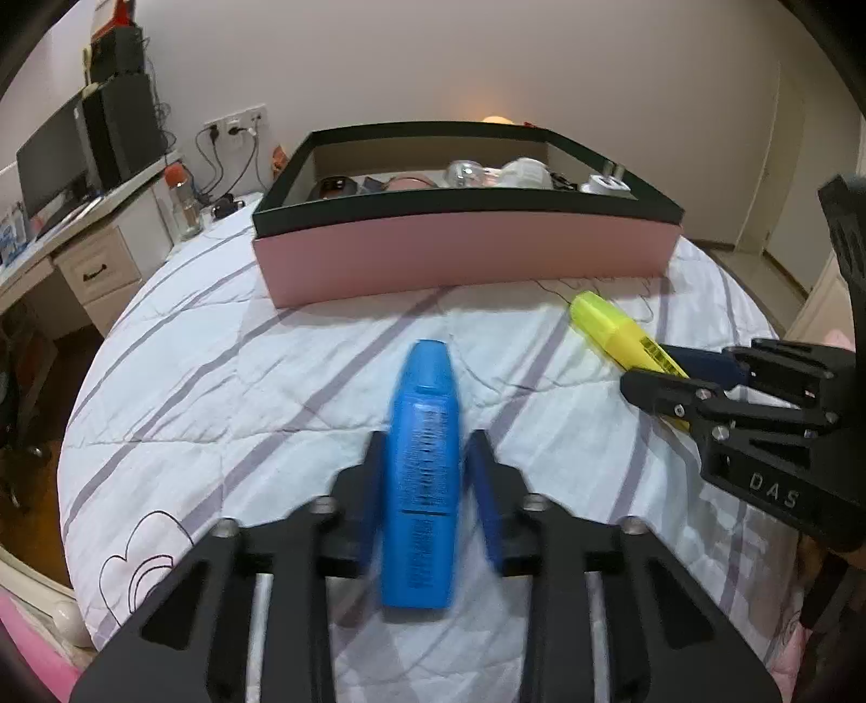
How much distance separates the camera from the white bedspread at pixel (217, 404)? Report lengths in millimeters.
130
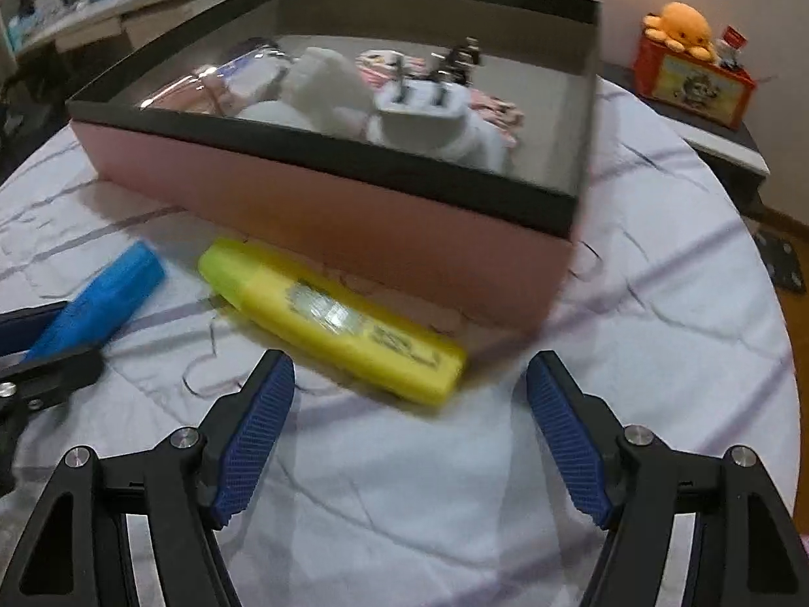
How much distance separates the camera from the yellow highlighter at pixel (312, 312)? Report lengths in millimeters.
122
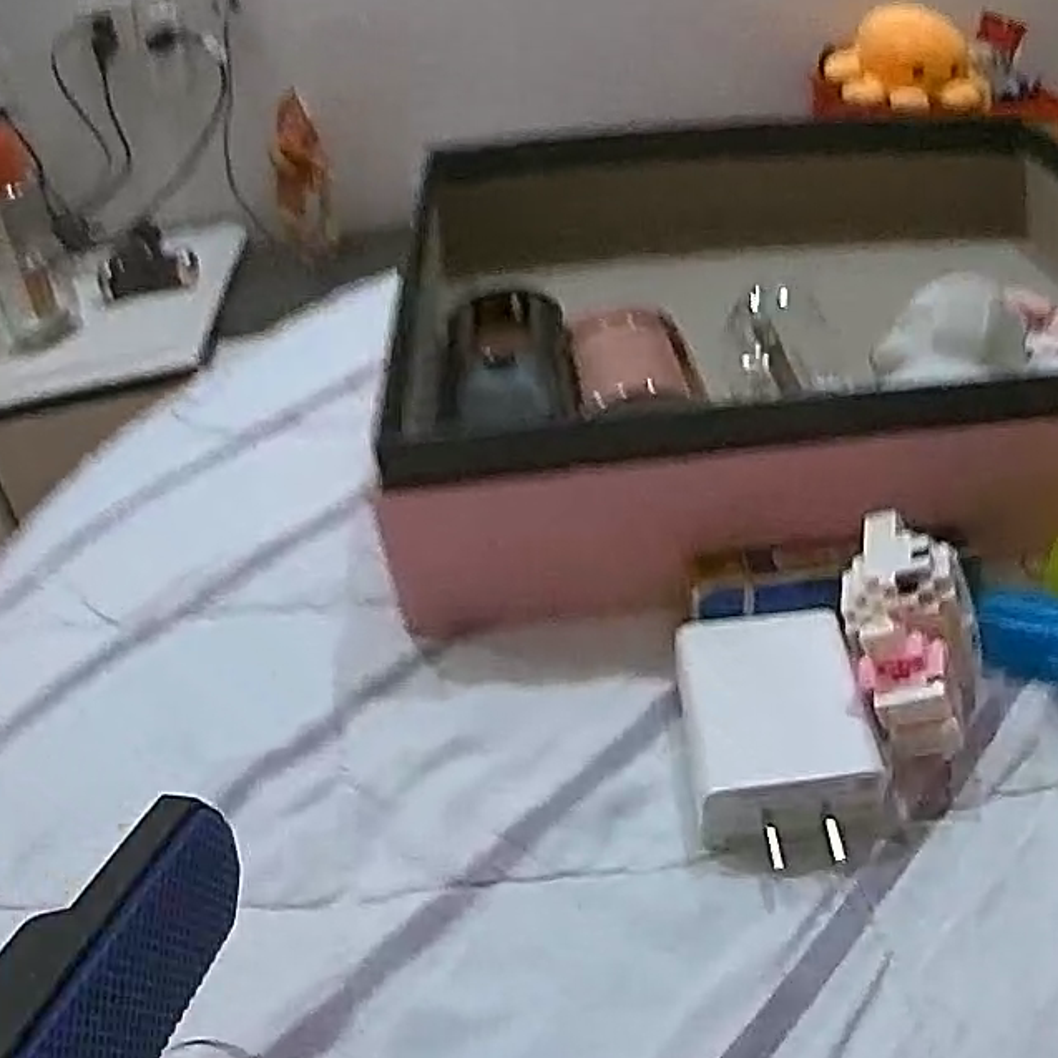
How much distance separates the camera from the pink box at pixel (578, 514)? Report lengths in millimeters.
253
